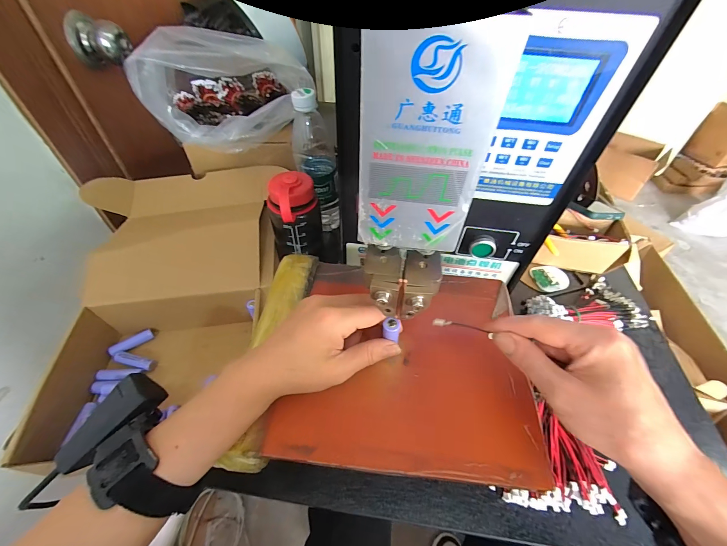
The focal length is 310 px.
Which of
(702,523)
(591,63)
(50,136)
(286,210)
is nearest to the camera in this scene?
(702,523)

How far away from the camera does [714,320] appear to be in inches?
60.85

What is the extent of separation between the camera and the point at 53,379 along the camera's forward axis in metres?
0.327

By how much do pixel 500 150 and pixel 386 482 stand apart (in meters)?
0.347

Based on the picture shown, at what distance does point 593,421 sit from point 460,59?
210 mm

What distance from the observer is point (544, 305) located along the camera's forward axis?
43.1cm

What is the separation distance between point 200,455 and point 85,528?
0.064m

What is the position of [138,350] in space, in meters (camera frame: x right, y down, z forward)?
(-0.296, 0.102, 0.411)

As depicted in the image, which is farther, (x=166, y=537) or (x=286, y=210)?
(x=166, y=537)

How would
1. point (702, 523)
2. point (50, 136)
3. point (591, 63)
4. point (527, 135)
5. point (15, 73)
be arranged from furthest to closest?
1. point (50, 136)
2. point (15, 73)
3. point (527, 135)
4. point (591, 63)
5. point (702, 523)

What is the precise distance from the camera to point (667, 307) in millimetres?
970

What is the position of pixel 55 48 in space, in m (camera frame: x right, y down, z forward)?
(-0.437, -0.318, 0.442)

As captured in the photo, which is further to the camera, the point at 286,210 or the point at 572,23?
the point at 286,210

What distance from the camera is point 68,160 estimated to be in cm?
47.9

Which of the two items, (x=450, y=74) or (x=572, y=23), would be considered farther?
(x=572, y=23)

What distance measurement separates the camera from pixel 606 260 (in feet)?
1.646

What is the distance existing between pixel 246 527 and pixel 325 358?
0.975 metres

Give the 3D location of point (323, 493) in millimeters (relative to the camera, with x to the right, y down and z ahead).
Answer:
(-41, 224, 317)

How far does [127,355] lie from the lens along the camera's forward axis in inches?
15.42

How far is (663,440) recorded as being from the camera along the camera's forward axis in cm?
17.0

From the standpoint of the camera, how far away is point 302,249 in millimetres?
431

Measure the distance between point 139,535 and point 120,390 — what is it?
96 mm

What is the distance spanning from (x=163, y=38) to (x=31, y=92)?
19.9cm
